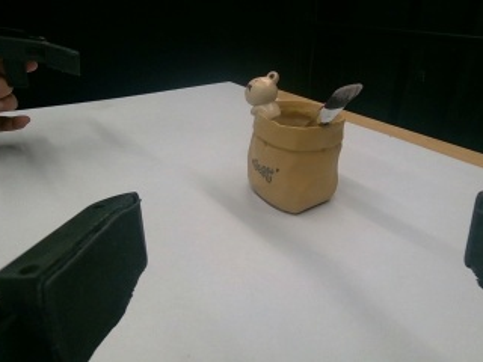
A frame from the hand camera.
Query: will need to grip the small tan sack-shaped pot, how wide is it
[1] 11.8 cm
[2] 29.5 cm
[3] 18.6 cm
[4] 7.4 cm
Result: 4
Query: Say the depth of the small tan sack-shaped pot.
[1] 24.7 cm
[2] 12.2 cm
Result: 1
